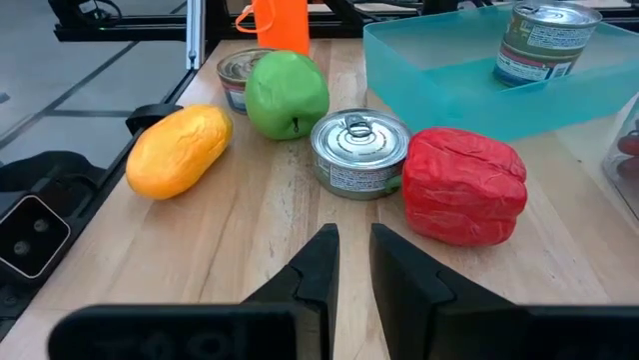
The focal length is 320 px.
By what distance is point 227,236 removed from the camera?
0.788 ft

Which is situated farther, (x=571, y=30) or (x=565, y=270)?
(x=571, y=30)

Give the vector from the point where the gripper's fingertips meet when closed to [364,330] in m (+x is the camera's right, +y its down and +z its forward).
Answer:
(0.015, 0.068, 0.078)

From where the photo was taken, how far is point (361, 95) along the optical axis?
15.18 inches

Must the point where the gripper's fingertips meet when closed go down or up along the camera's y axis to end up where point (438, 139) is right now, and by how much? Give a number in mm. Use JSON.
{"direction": "up", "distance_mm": 46}

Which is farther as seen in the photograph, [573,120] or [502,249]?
[573,120]

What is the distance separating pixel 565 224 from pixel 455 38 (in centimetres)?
28.0

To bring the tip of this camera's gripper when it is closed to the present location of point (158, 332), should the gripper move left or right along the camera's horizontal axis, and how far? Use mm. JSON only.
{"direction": "left", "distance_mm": 28}

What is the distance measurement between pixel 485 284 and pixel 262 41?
0.386 m

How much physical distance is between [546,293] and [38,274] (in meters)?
0.328

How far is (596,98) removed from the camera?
1.017 feet

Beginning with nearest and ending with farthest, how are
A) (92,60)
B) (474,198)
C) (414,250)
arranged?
1. (414,250)
2. (474,198)
3. (92,60)

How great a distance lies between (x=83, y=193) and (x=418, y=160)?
0.276m

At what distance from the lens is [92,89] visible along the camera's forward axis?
7.098ft

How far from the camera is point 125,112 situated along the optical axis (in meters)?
1.938

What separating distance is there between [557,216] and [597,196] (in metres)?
0.047

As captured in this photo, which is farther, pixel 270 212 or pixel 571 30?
pixel 571 30

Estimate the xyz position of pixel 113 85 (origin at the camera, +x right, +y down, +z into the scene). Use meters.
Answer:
(-1.435, -0.660, 2.205)

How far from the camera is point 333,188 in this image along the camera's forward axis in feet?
0.863

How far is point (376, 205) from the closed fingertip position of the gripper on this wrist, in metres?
0.153

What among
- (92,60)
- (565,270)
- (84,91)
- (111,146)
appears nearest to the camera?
(565,270)

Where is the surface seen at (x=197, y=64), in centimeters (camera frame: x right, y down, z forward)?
(-17.5, -16.4, 45.3)

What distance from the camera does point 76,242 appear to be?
24.0cm

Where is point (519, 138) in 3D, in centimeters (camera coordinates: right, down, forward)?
(19.4, -4.2, 31.4)

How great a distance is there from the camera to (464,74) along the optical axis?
1.372ft

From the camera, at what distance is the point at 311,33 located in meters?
0.518

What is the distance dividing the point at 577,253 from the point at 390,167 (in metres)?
0.140
